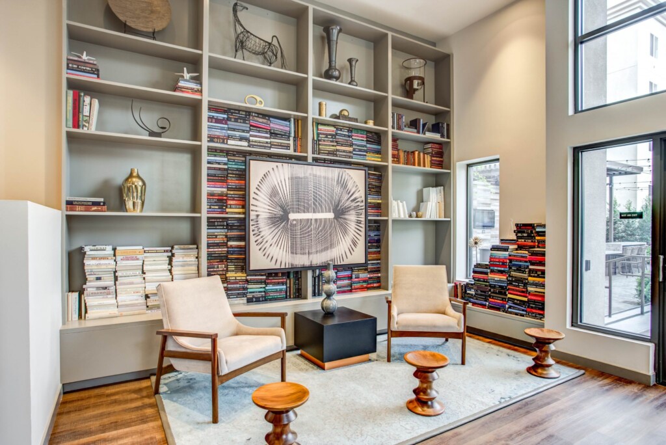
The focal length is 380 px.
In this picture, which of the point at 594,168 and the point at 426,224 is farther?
the point at 426,224

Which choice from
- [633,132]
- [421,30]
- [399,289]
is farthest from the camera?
[421,30]

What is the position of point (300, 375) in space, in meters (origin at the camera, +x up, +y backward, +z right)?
(-1.29, -3.23, -0.27)

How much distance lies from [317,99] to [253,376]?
3.03 metres

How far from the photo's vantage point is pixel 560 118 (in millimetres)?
3629

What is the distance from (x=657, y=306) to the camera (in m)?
3.07

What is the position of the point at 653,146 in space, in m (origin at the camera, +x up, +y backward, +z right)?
(0.62, -3.09, 2.59)

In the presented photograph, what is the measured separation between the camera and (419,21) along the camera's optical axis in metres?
4.75

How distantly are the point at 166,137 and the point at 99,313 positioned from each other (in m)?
1.66

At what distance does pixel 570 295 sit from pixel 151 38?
14.8 ft

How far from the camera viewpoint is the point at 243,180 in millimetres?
3822

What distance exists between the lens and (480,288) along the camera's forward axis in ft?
14.9

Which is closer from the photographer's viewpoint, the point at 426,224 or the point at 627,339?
the point at 627,339

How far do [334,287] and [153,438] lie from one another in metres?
1.96

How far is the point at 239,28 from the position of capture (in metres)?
3.94

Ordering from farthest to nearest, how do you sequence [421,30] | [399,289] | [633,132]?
[421,30]
[399,289]
[633,132]

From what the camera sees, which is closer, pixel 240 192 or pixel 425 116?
pixel 240 192

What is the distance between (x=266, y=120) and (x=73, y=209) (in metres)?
1.89

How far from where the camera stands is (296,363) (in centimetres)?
351

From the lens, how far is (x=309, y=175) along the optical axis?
4.07 m

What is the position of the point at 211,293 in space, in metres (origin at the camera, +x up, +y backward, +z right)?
(-0.59, -3.19, -1.02)

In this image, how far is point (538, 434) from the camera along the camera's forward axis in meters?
2.34

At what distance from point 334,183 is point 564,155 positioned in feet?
7.40
